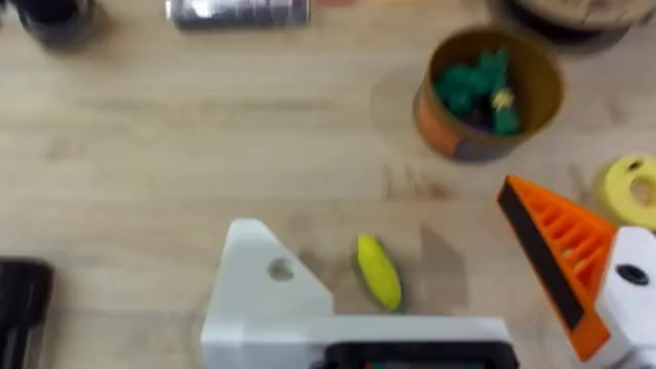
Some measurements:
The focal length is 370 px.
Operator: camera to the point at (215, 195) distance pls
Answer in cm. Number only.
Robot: 46.6
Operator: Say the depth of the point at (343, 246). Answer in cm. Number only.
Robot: 44.1
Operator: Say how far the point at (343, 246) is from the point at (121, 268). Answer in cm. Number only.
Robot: 26.2
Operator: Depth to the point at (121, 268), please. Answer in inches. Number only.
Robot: 17.2
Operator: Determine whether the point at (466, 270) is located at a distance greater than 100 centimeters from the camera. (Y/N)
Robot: N
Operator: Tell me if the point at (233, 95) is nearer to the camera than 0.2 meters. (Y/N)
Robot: N
